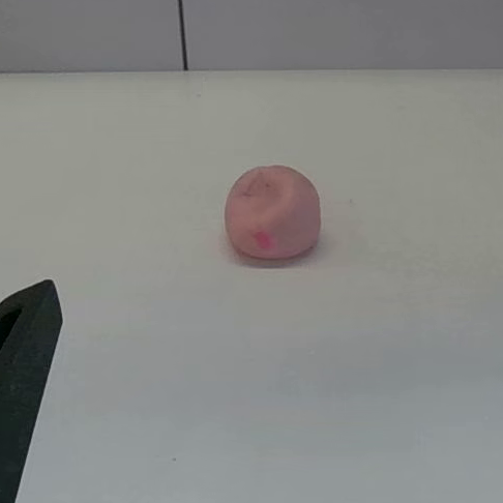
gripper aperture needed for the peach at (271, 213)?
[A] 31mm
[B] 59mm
B
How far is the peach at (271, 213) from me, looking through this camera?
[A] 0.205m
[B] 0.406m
B
